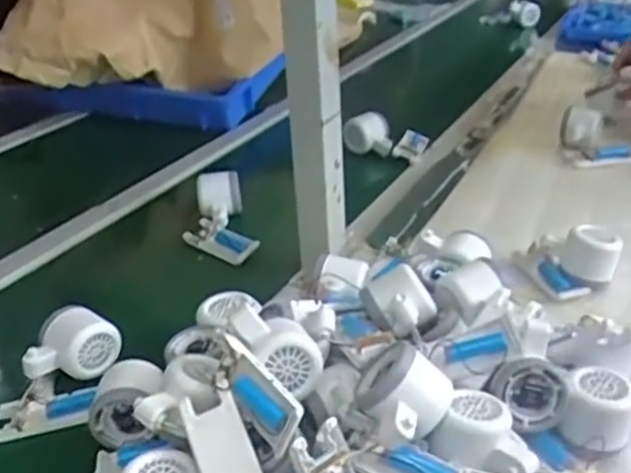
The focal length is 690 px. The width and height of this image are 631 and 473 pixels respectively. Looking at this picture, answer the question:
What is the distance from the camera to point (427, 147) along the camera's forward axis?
107.1 cm

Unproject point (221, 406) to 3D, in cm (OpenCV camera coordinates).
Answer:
(-6.6, 12.1, 49.6)

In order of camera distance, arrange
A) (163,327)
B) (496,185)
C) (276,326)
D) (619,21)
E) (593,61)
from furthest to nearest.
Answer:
1. (619,21)
2. (593,61)
3. (163,327)
4. (496,185)
5. (276,326)

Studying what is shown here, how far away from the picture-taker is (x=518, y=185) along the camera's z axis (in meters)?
0.997

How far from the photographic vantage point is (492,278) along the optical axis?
643 mm

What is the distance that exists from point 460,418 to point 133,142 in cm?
89.0

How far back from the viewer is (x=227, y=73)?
125.7 centimetres

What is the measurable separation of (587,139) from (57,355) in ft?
2.657

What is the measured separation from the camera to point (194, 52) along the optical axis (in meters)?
1.255

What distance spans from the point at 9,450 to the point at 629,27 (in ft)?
5.374

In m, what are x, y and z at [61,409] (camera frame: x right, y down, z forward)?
(-0.222, 0.152, 0.625)

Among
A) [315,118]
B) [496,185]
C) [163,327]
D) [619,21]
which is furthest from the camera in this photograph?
[619,21]

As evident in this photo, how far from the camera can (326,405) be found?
54.3 centimetres

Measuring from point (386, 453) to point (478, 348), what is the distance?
12.0 centimetres

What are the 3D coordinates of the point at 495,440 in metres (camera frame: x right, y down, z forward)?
(0.129, 0.147, 0.488)

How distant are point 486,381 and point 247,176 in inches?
29.98

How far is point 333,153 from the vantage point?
0.737m

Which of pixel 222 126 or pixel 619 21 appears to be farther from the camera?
pixel 619 21

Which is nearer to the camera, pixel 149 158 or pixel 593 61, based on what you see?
pixel 149 158

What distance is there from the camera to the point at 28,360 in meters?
0.644

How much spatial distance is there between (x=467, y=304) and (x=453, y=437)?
0.160 meters

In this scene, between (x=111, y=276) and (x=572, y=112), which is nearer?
(x=572, y=112)

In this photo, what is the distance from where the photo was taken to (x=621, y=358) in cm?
55.1
